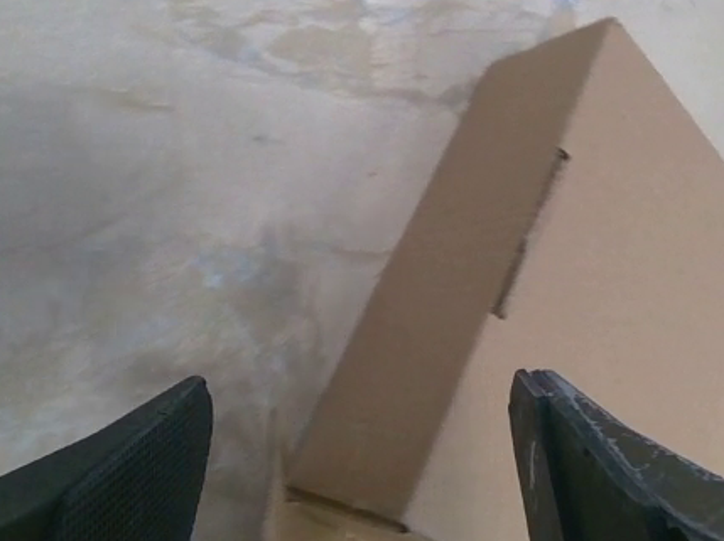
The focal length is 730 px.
In which lateral direction, left or right, does the cardboard seen at <596, 265> sit relative to the gripper? Format: JSON
Answer:
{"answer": "right"}
The cardboard seen at <596, 265>: still ahead of the fingertips after they advance 2 inches in the direction they face? Format: JSON
Answer:
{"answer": true}
